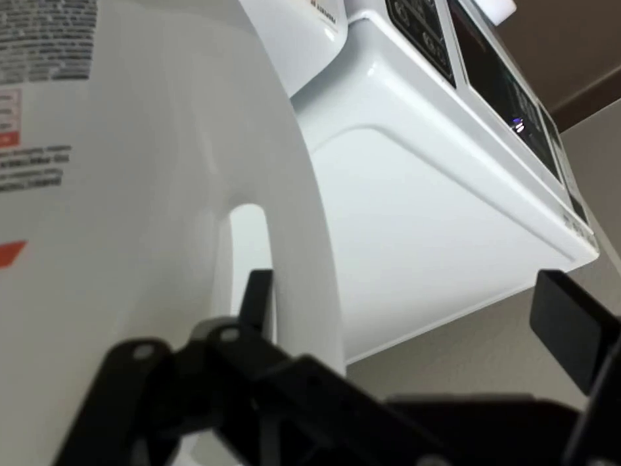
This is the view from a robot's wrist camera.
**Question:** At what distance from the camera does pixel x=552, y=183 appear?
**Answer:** about 64.2 centimeters

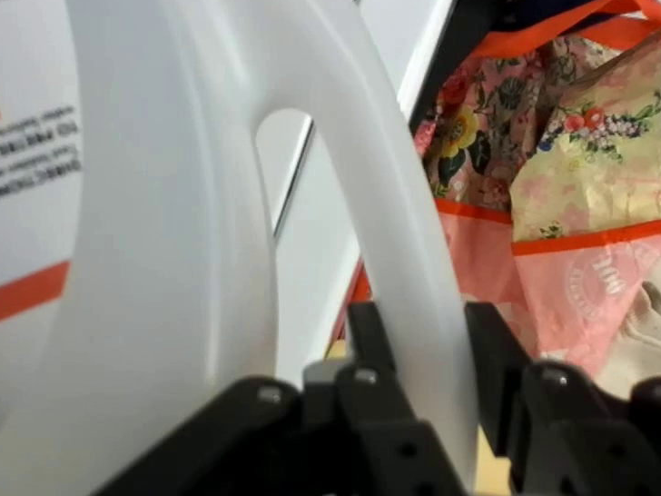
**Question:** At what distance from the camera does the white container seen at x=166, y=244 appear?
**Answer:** about 15.9 centimeters

